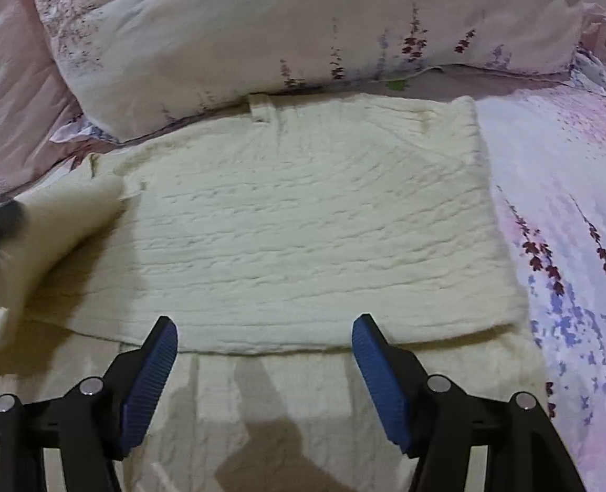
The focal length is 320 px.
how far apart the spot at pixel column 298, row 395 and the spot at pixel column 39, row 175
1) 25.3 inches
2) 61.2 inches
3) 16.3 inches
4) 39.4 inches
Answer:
3
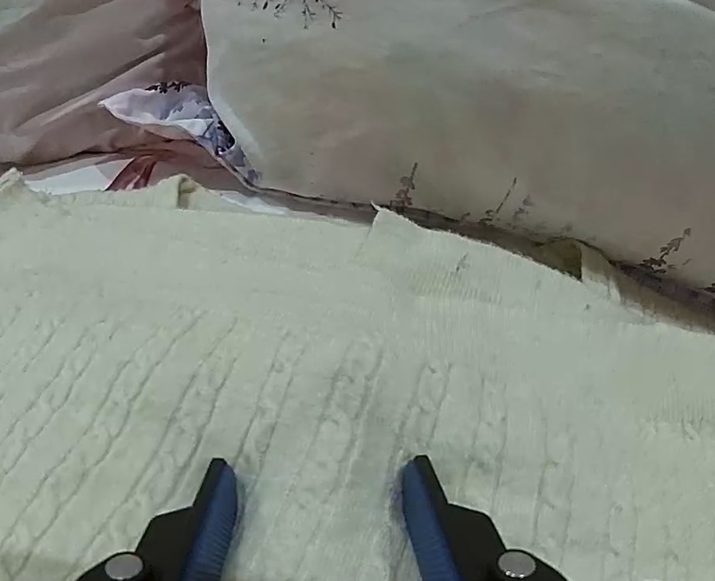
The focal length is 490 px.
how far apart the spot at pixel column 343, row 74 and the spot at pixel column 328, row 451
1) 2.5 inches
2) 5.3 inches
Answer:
2
